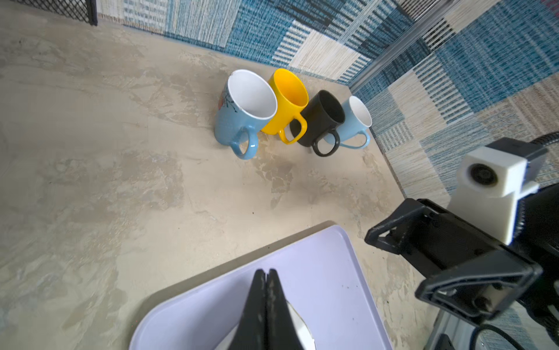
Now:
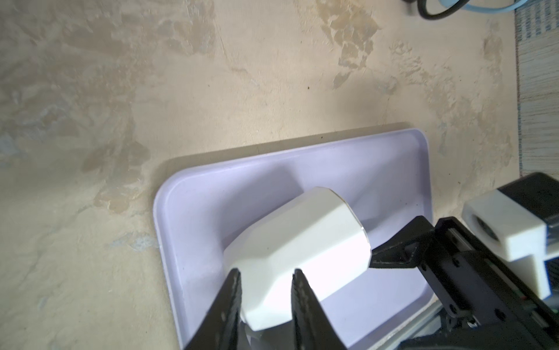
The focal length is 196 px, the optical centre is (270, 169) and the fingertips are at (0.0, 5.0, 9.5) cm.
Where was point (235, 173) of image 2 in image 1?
[201, 297]
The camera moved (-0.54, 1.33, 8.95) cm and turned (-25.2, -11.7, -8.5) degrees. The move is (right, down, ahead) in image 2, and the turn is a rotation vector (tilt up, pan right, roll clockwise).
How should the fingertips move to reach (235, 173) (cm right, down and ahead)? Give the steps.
Same point in image 1: (201, 297)
Lens distortion: small, but non-square pixels can throw off triangulation
Depth by eye ≈ 19.7 cm
Right of the camera = (x - centre x) × depth / focal length = (235 - 270) × 19.7 / 196 = -3.5 cm
Down from the camera = (y - centre y) × depth / focal length = (173 - 169) × 19.7 / 196 = 0.4 cm
Offset = (right, down, depth) - fingertips = (-3.5, 0.4, 19.7) - (0.0, 5.0, 9.5) = (-3.5, -4.6, 10.2) cm
Would closing now pinch that exact spot? no
